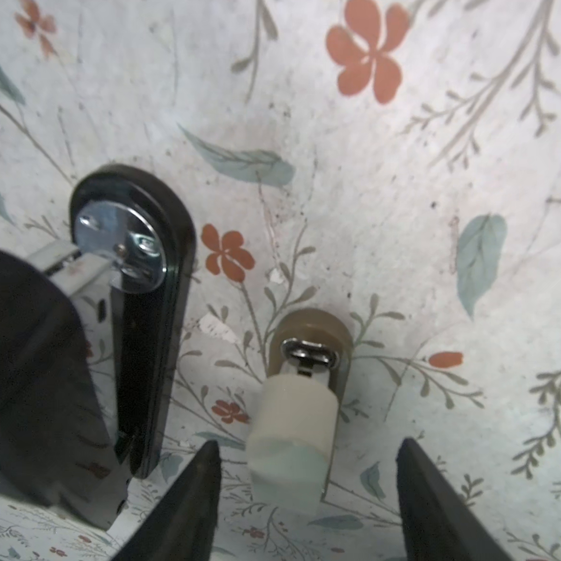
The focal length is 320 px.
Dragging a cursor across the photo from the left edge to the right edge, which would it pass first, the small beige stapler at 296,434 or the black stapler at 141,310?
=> the black stapler
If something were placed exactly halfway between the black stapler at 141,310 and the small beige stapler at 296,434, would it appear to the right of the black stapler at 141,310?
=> yes
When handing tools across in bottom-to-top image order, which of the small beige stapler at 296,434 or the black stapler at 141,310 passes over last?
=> the black stapler
